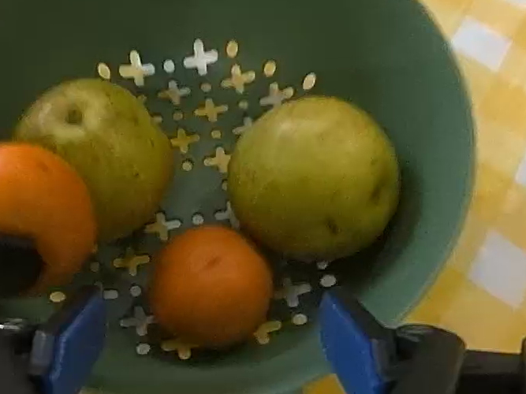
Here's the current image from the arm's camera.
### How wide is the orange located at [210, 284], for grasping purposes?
4.3 centimetres.

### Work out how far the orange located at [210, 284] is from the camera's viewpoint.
20.4 centimetres.

